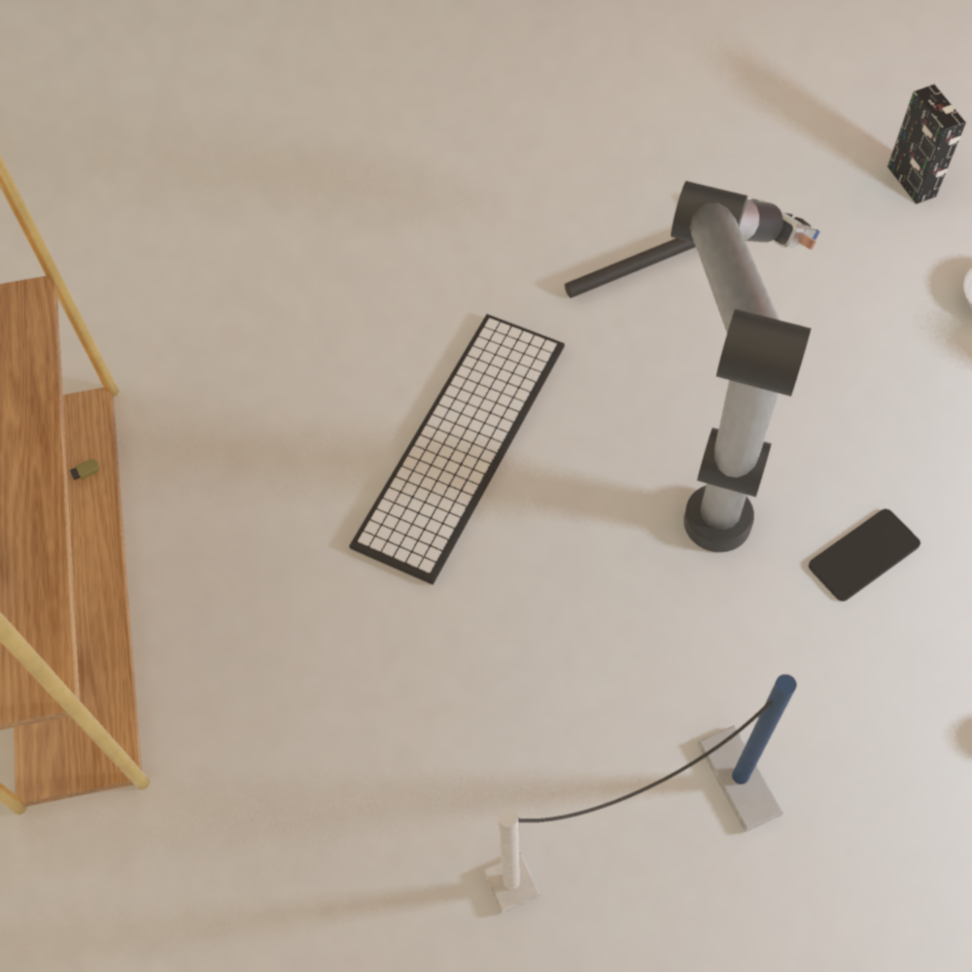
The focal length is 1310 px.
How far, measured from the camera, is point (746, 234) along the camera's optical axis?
1646 millimetres

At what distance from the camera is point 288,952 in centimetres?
156.6

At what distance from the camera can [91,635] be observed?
1752 millimetres

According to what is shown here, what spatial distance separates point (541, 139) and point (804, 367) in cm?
59.8

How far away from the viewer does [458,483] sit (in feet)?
6.058

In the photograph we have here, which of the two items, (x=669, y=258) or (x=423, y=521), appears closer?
(x=423, y=521)

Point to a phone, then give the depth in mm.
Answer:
(864, 554), 1786 mm

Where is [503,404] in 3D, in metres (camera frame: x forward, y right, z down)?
(1.907, 0.026, -0.118)

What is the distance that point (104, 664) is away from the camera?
173.2 cm

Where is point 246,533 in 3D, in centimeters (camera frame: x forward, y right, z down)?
(183.7, -33.6, 6.6)

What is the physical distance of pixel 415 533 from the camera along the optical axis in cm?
181.1

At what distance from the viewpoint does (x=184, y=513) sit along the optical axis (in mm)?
1855

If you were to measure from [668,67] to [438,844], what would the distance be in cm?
136.8

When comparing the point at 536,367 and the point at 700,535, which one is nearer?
the point at 700,535

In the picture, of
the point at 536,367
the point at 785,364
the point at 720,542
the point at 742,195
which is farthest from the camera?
the point at 536,367

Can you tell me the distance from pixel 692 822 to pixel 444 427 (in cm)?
65.0

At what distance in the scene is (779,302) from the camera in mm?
2002

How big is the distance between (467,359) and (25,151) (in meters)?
0.867
